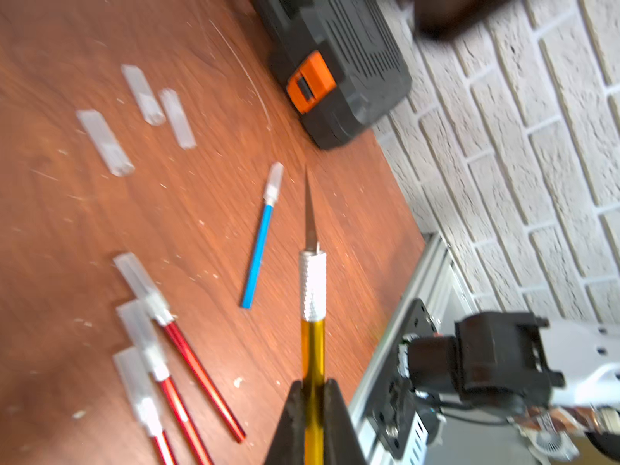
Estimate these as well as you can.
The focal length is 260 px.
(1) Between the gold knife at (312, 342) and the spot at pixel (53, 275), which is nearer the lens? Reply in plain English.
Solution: Of the gold knife at (312, 342) and the spot at pixel (53, 275), the one nearer the lens is the gold knife at (312, 342).
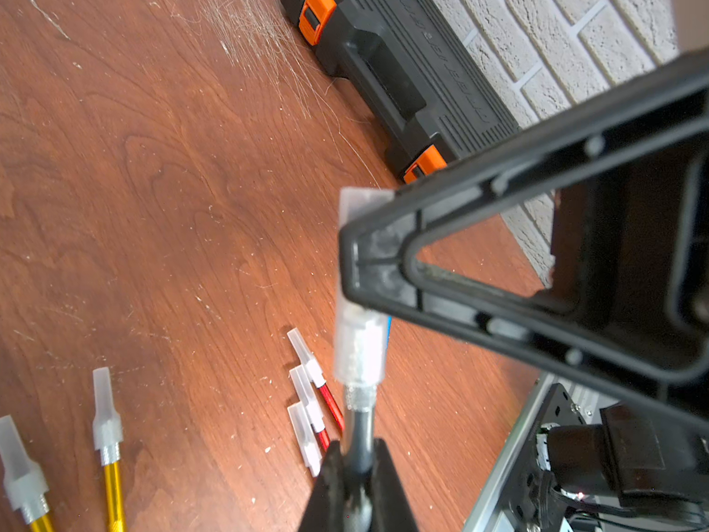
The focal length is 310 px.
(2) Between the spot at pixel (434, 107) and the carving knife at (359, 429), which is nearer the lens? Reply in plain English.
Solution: Of the spot at pixel (434, 107) and the carving knife at (359, 429), the one nearer the lens is the carving knife at (359, 429).
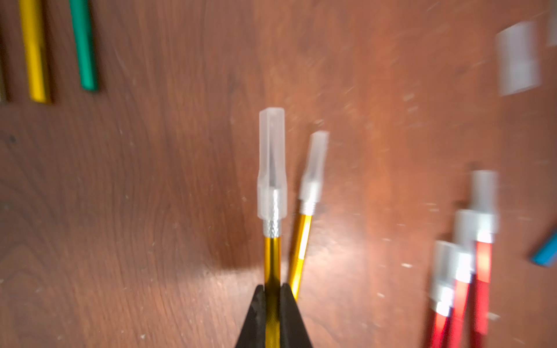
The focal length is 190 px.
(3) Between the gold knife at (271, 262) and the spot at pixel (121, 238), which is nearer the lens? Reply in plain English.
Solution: Of the gold knife at (271, 262) and the spot at pixel (121, 238), the one nearer the lens is the gold knife at (271, 262).
